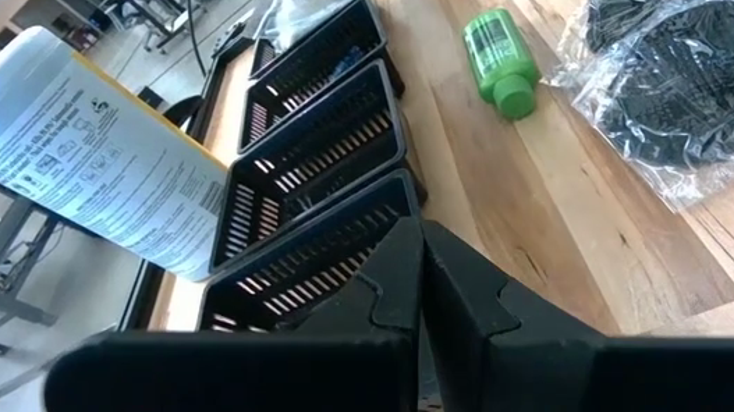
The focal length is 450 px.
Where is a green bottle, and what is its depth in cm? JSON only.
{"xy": [503, 66], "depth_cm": 28.5}
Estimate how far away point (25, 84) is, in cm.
28.5
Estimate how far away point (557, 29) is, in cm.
30.8
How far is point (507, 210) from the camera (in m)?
0.247
